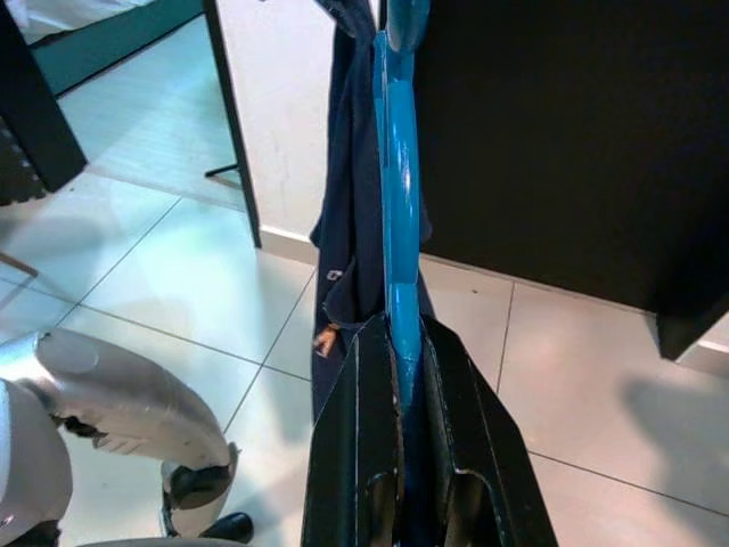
The range from the camera to pixel (406, 222) is 3.8 inches.
Pixel (466, 524) is at a depth of 2.5 inches.
In the real scene, pixel (466, 524) and pixel (632, 472) are separated by 39.6 inches, point to point.
From pixel (406, 222) to pixel (663, 320) it is 47.5 inches.
